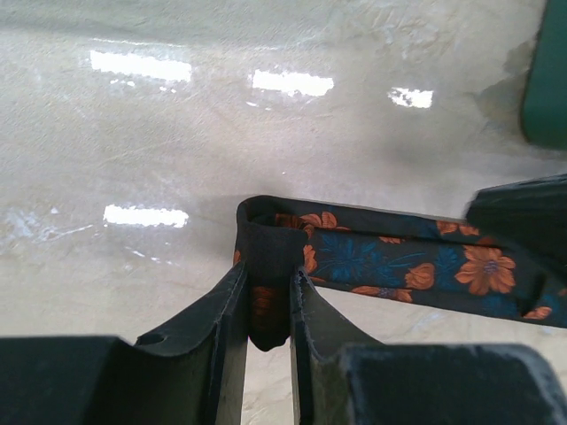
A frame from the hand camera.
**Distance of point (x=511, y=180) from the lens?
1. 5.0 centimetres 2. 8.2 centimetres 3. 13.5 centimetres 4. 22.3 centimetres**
4

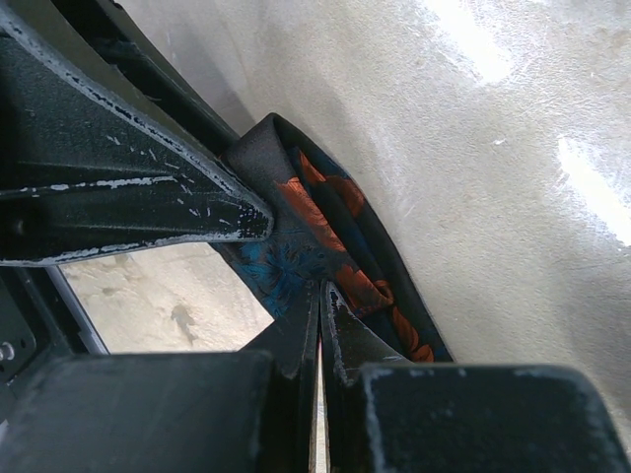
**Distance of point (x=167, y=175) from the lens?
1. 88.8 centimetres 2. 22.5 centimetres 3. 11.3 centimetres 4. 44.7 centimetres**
3

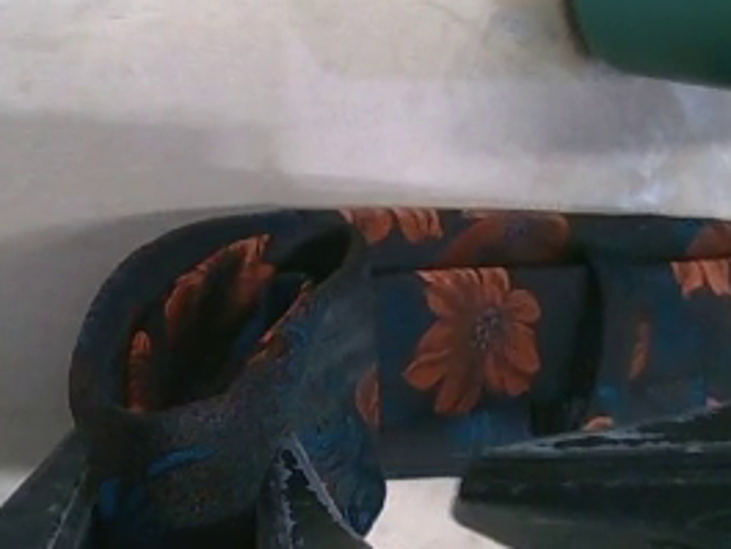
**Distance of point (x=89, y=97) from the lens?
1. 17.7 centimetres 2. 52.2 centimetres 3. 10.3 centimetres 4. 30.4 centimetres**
1

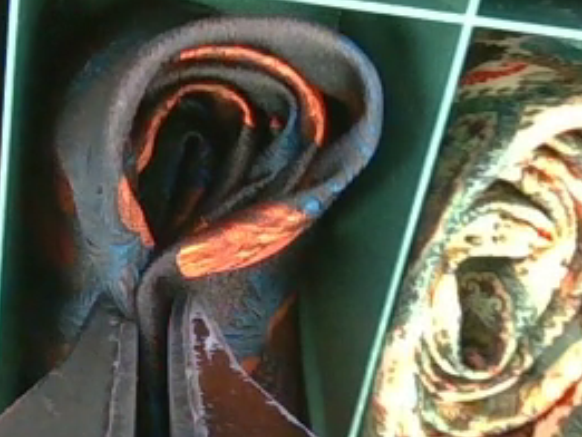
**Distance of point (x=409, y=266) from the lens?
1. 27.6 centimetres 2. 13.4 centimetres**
2

